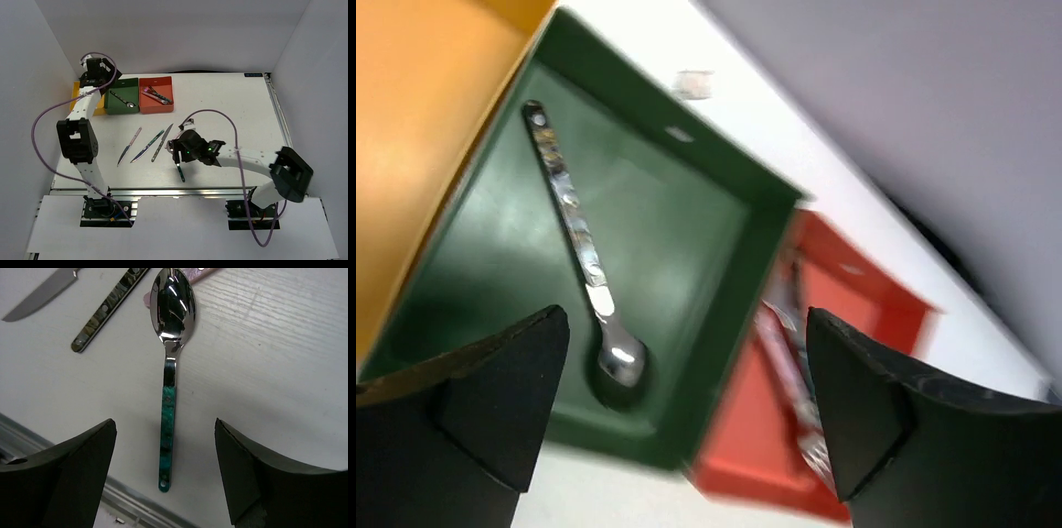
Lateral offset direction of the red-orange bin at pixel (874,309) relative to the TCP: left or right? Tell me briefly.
Right.

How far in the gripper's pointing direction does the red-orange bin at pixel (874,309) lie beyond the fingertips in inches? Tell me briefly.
6.2 in or so.

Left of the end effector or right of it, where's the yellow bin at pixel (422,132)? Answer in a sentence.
It's left for the yellow bin at pixel (422,132).

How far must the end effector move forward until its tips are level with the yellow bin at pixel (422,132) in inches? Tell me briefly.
Around 4.5 in forward.

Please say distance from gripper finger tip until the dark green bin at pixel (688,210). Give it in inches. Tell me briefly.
Roughly 6.8 in.

